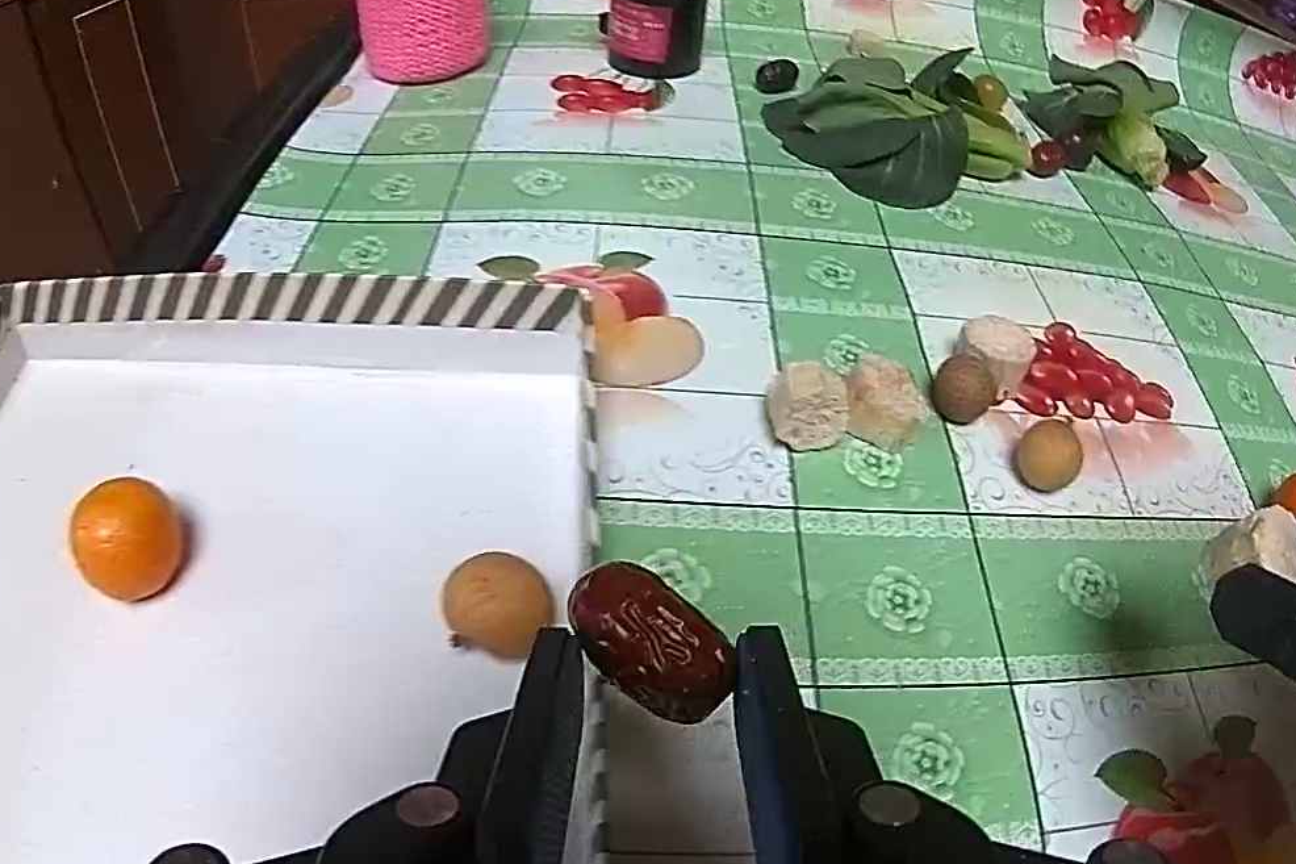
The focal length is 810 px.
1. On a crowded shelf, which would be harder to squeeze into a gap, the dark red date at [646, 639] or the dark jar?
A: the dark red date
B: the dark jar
B: the dark jar
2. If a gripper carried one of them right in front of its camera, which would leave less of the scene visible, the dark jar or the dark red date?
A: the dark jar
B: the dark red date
A: the dark jar
